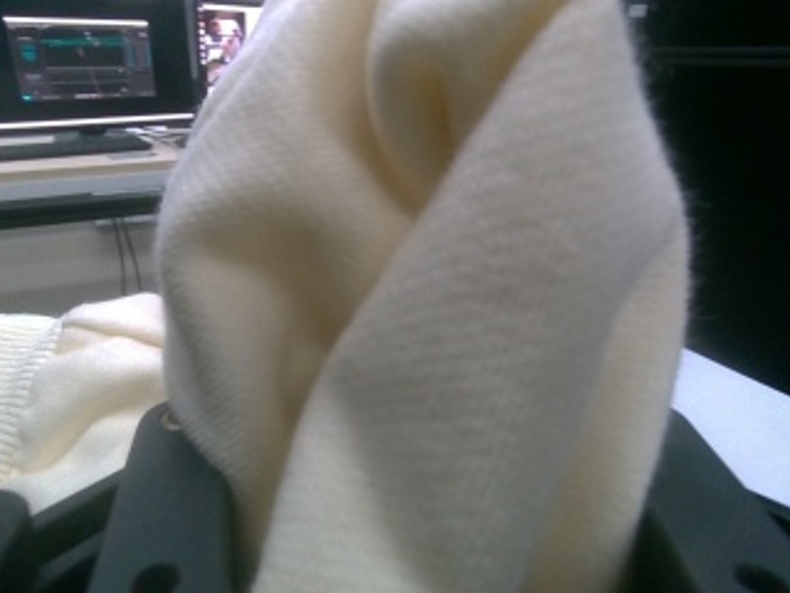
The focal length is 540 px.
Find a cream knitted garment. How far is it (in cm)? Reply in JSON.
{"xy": [423, 245], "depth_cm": 5.5}
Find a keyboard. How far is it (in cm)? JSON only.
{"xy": [102, 144], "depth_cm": 146.4}
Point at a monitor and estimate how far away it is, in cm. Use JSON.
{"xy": [77, 65], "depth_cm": 148.8}
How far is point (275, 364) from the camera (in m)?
0.069
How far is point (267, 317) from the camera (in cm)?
6.8
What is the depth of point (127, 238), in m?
1.357
